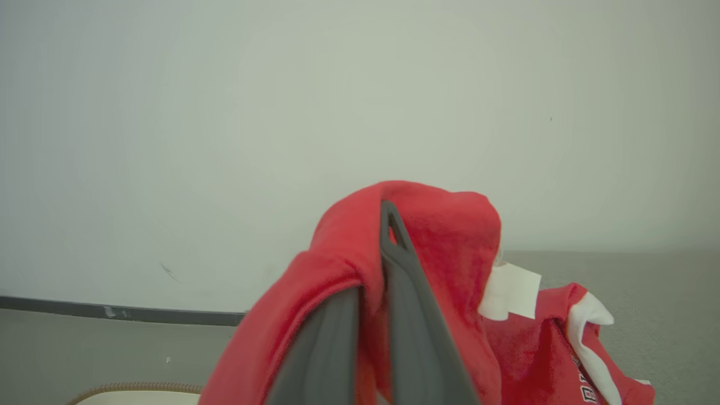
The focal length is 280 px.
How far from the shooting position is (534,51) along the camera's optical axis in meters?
0.47

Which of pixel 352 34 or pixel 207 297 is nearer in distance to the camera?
pixel 352 34

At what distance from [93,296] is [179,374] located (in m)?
0.38

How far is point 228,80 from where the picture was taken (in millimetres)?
501

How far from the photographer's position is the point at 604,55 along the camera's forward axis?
1.547ft

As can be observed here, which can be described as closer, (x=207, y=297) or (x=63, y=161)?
(x=63, y=161)

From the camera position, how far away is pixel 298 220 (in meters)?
0.62

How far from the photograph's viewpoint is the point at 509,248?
0.65 m

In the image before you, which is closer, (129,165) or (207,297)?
(129,165)

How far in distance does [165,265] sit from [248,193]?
0.32 meters

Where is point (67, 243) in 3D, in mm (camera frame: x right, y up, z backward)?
(-741, -111, -651)

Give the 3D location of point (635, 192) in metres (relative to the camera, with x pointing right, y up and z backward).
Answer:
(0.594, 0.017, -0.579)

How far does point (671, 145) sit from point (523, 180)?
303 mm

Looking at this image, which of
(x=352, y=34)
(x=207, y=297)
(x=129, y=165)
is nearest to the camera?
(x=352, y=34)

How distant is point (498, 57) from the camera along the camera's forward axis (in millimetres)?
479

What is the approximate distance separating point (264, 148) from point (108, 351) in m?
0.62

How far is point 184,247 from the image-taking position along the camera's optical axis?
657mm

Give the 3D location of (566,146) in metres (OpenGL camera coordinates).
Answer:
(0.406, 0.106, -0.542)

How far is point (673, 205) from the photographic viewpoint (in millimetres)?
590

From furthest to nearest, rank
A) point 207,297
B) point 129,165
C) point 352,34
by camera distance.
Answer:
point 207,297 → point 129,165 → point 352,34

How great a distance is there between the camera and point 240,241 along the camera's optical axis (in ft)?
2.13

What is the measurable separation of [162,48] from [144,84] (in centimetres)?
8.0

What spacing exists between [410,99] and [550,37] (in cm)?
25.7
